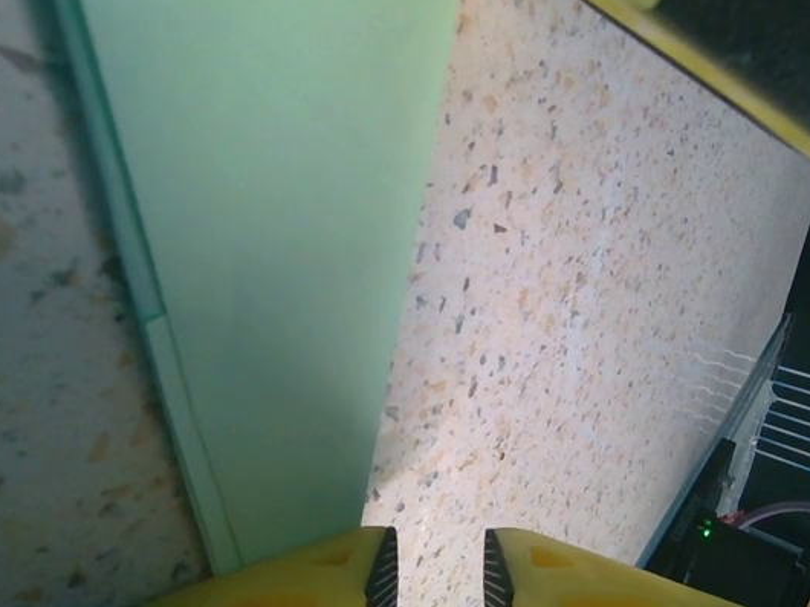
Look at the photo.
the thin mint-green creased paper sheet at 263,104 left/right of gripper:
left
